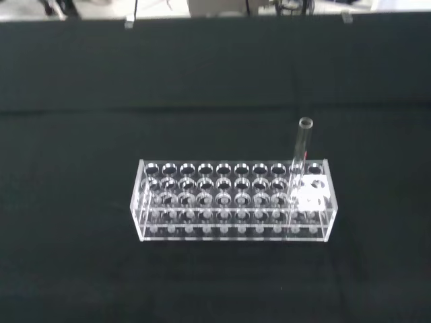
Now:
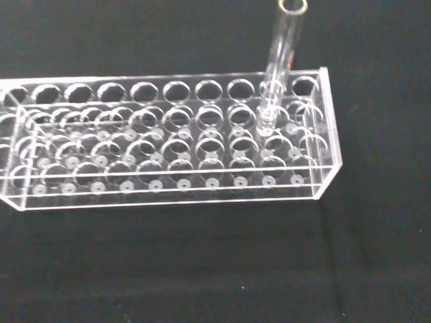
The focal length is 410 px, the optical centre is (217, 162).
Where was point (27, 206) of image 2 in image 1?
[145, 235]
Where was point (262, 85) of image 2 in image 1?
[290, 167]
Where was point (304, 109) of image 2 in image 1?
[315, 182]
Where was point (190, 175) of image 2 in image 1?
[246, 222]
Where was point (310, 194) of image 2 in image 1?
[321, 236]
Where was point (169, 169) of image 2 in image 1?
[235, 215]
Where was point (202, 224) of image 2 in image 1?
[253, 252]
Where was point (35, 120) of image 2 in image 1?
[157, 185]
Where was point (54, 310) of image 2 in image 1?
[162, 297]
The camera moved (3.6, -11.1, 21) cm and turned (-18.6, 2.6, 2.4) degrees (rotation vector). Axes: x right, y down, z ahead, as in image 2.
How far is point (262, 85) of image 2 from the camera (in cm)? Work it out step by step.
In image 1: (290, 167)
Lens distortion: small
Without the rotation = (290, 167) rotated by (18.6, -2.6, -2.4) degrees = (271, 27)
Disparity in y = 27 - 85 = -58 px
Pixels from centre = 27 - 162 = -135 px
Depth = (focal length * move down - pixels from centre * move ahead) / disparity = (410 * (-11.1) - (-135) * 21) / (-58) = (-4551 - (-2835)) / (-58) = -1716 / (-58) = 29.6 cm
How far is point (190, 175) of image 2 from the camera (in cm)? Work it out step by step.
In image 1: (246, 222)
Lens distortion: small
Without the rotation = (246, 222) rotated by (18.6, -2.6, -2.4) degrees = (227, 87)
Disparity in y = 87 - 175 = -88 px
Pixels from centre = 87 - 162 = -75 px
Depth = (focal length * move down - pixels from centre * move ahead) / disparity = (410 * (-11.1) - (-75) * 21) / (-88) = (-4551 - (-1575)) / (-88) = -2976 / (-88) = 33.8 cm
